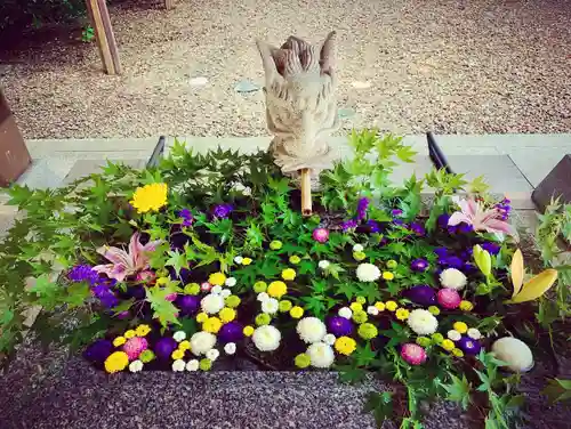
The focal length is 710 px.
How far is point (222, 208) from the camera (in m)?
1.726
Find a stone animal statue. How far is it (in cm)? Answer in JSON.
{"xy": [300, 103], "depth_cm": 154.0}
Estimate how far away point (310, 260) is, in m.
1.638
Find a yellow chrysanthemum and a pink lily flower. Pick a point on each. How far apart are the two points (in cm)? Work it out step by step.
Yellow chrysanthemum: at (150, 197), depth ≈ 164.5 cm
Pink lily flower: at (126, 258), depth ≈ 159.0 cm
Gap in the image plane ≈ 14.4 cm
Depth gap = 164.5 − 159.0 = 5.5 cm
Total distance = √(gap in the image plane² + depth gap²) = √(14.4² + 5.5²) = 15.4 cm
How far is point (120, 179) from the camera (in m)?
1.796
